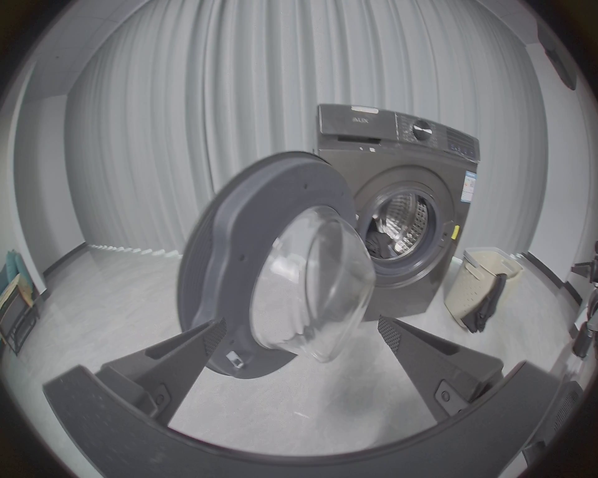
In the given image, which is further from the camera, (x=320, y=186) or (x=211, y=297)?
(x=320, y=186)

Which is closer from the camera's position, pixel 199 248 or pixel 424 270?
pixel 199 248

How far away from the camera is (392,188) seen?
0.437 meters

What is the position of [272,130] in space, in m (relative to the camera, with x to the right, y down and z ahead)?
(-0.155, -0.625, 0.824)

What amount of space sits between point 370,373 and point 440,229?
61.3 centimetres

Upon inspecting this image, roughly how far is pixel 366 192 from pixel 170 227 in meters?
1.492

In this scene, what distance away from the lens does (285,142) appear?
85.8 centimetres

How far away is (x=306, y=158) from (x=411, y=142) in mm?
368

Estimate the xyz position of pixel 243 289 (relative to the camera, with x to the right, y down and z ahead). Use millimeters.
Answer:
(-65, 60, 179)

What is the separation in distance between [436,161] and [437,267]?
430 millimetres

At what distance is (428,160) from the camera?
0.376 meters

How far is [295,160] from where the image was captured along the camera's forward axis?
0.674 feet

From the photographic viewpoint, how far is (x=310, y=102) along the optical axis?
0.742 meters

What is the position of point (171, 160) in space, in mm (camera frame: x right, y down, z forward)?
(-910, -554, 902)

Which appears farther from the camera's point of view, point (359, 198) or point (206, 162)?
point (206, 162)

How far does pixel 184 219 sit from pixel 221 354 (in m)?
1.272

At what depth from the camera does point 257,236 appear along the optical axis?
0.584 ft

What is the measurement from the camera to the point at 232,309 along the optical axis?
0.562 feet

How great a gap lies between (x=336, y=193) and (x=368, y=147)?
0.216 metres

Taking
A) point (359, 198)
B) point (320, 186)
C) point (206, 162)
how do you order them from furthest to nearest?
point (206, 162)
point (359, 198)
point (320, 186)

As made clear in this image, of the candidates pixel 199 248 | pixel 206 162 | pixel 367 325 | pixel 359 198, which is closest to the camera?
pixel 199 248

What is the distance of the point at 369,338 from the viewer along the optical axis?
2.057 feet

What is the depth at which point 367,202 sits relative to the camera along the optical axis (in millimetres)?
464
